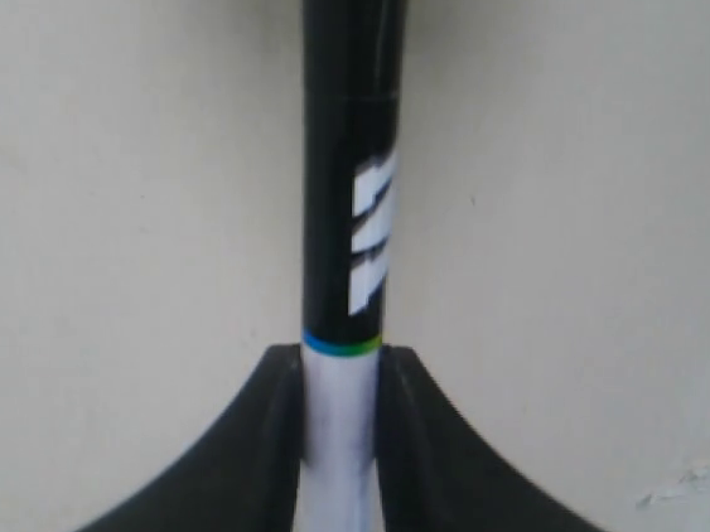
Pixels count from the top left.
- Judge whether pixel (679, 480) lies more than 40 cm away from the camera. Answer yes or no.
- no
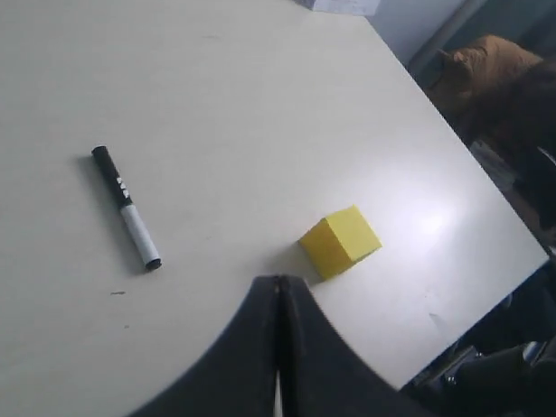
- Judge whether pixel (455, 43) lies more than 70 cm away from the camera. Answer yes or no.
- yes
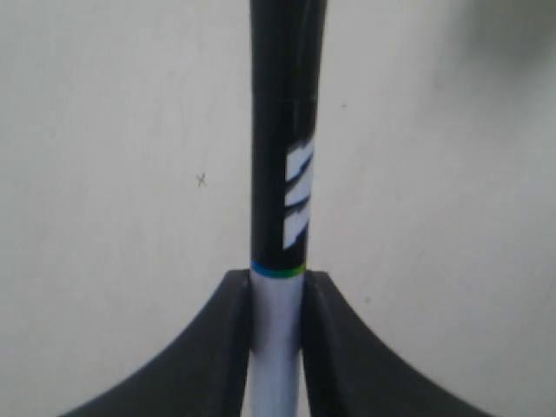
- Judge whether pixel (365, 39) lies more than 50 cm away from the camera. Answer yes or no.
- no
